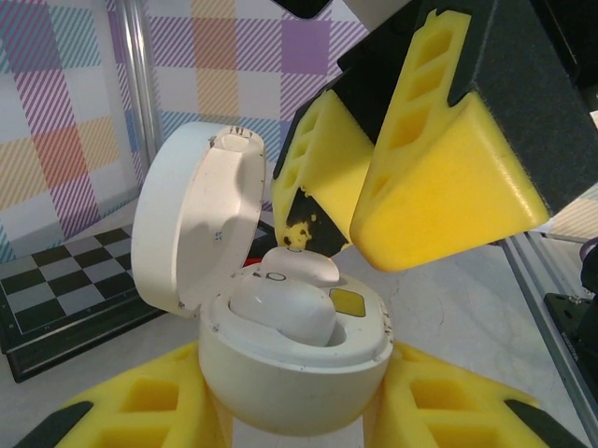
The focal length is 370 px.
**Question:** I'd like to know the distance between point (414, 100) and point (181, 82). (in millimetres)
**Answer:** approx 750 millimetres

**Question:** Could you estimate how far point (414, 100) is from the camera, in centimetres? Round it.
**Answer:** Roughly 9 centimetres from the viewpoint.

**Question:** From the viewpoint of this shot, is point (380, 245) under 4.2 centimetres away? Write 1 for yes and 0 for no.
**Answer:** 0

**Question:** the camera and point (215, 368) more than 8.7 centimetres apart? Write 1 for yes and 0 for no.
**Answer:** 0

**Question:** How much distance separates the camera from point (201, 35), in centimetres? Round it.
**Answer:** 69 centimetres from the camera.

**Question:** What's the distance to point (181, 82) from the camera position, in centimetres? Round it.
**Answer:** Somewhere near 74 centimetres.

